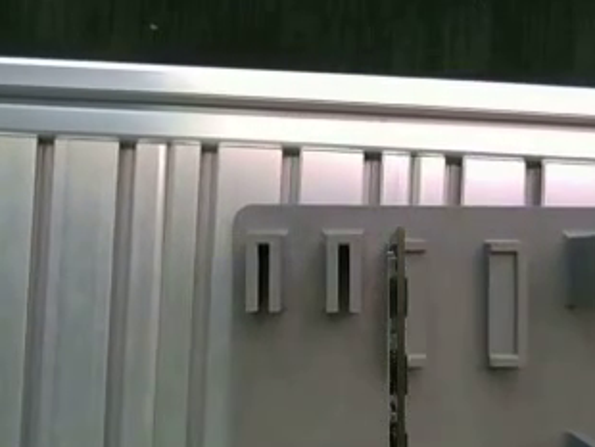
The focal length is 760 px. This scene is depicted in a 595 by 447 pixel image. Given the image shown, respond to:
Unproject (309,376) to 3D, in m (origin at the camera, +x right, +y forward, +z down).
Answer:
(0.006, 0.360, 0.073)

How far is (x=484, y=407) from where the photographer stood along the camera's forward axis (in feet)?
1.17

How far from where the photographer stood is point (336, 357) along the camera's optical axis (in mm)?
360

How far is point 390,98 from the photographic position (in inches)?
14.56

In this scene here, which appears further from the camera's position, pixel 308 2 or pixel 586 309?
pixel 308 2

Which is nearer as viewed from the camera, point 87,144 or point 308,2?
point 87,144

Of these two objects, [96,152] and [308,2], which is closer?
[96,152]

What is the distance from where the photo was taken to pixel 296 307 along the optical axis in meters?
0.36

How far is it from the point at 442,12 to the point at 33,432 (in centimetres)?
98.9

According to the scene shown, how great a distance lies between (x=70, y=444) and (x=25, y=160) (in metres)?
0.14

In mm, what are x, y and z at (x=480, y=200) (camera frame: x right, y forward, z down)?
(90, 367, -11)

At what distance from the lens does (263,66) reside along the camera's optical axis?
1187 millimetres

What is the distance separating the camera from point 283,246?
347mm

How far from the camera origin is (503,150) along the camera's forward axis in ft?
1.21

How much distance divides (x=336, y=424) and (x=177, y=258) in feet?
0.36

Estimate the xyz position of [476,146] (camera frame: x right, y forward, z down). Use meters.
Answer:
(0.088, 0.369, -0.038)

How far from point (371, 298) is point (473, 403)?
70mm

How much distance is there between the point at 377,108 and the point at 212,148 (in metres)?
0.08

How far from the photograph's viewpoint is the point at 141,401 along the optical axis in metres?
0.37

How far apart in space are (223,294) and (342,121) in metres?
0.10

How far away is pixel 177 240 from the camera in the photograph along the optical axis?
371mm
